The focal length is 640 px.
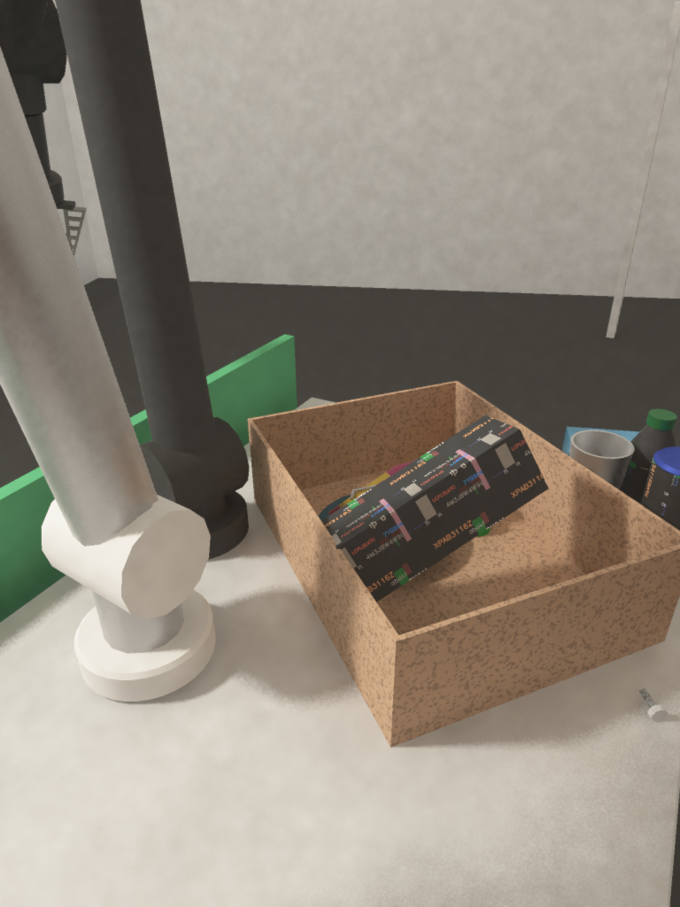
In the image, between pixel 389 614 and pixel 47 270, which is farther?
pixel 389 614

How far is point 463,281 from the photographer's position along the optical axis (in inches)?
160.48

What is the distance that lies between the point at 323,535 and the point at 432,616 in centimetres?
15.9

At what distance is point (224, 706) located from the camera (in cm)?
56.7

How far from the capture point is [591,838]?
46.5cm

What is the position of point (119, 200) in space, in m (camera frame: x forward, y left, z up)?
(0.591, 0.203, 0.232)

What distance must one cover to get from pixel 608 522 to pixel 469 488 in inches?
7.23

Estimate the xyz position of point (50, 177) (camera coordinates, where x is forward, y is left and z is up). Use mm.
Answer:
(790, 356, 339)

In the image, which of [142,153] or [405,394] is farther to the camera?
[405,394]

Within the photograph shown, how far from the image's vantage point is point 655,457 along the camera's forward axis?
70.5 cm

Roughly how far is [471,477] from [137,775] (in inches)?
14.58

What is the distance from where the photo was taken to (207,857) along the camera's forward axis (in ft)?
1.49

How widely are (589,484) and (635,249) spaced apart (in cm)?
370.4

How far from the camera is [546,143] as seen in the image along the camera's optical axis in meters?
3.63

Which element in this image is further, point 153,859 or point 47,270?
point 153,859

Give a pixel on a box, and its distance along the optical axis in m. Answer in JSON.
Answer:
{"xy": [436, 504], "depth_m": 0.579}

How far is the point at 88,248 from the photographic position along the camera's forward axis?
4.29 meters

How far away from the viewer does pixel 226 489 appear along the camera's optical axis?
0.74 metres
